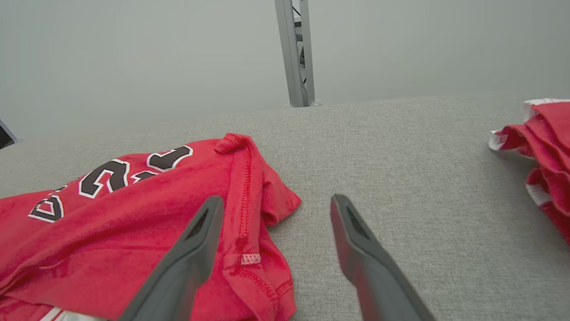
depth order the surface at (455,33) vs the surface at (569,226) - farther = the surface at (455,33)
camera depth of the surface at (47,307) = 17 cm
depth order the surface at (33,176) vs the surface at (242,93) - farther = the surface at (242,93)
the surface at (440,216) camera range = 20 cm
